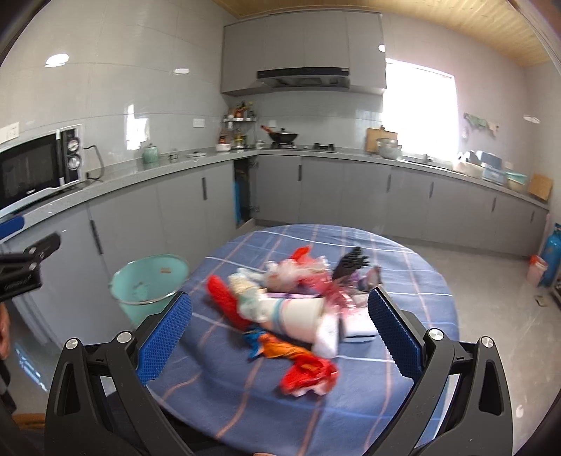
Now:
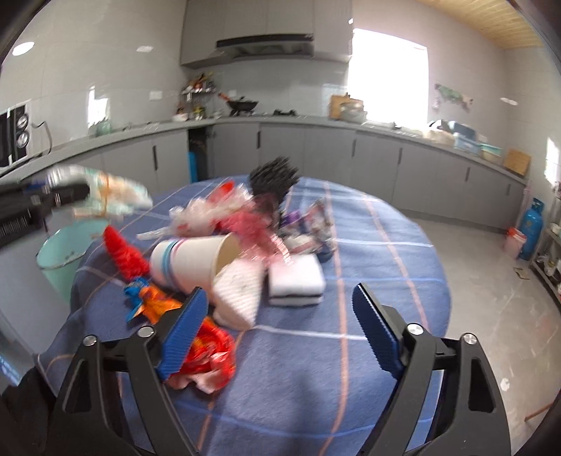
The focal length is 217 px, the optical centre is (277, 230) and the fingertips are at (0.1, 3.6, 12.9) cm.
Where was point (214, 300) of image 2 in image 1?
[314, 342]
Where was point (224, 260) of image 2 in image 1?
[320, 315]
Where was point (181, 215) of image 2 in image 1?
[273, 270]
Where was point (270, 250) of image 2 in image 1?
[345, 306]
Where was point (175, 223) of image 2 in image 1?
[268, 274]
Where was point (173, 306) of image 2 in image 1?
[287, 346]
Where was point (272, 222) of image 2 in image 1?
[345, 286]
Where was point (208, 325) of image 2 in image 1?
[311, 357]
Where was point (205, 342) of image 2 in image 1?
[316, 367]
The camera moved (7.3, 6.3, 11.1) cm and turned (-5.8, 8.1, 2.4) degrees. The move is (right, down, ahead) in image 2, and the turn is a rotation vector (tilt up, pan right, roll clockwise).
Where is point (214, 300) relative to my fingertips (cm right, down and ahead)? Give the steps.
Same point in image 1: (314, 342)
Lens distortion: too large to triangulate
Estimated depth ~ 17.8 cm
Right of the camera ~ -5.5 cm
Down from the camera ~ 6.2 cm
Offset = (right, down, depth) - fingertips = (-5.5, 6.2, 17.8) - (0.1, 3.6, 12.9) = (-5.6, 2.6, 4.9) cm
Would the fingertips close on that exact spot? no
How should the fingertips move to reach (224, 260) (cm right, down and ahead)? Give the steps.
Same point in image 1: (320, 315)
Lens distortion: too large to triangulate
Estimated depth ~ 19.4 cm
Right of the camera = (x - centre x) * depth / focal length = (224 - 277) * 19.4 / 217 = -4.7 cm
Down from the camera = (y - centre y) * depth / focal length = (260 - 230) * 19.4 / 217 = 2.7 cm
Offset = (right, down, depth) - fingertips = (-4.7, 2.7, 19.4) - (0.1, 3.6, 12.9) = (-4.8, -0.9, 6.5) cm
Would the fingertips close on that exact spot? no
